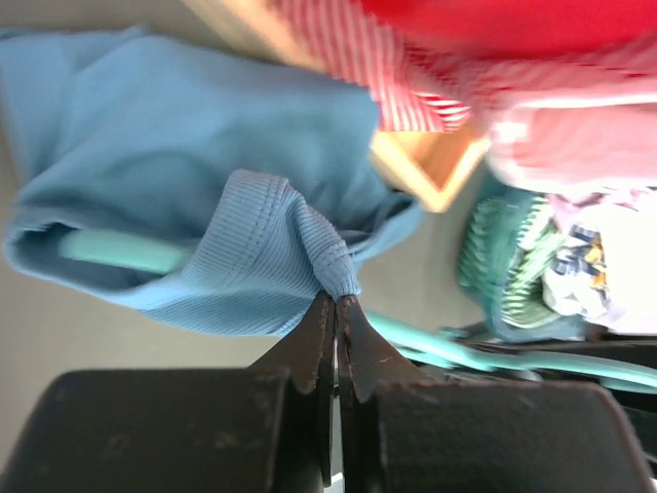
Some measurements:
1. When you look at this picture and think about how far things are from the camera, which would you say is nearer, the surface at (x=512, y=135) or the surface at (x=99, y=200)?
The surface at (x=512, y=135).
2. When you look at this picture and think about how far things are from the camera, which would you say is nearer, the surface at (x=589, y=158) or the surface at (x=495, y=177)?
The surface at (x=589, y=158).
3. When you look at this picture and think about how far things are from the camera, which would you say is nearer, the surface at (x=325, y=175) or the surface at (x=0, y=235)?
The surface at (x=0, y=235).
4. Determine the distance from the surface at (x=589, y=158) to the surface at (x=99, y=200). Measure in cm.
24.9 cm.
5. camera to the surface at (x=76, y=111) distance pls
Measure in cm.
22.7 cm.
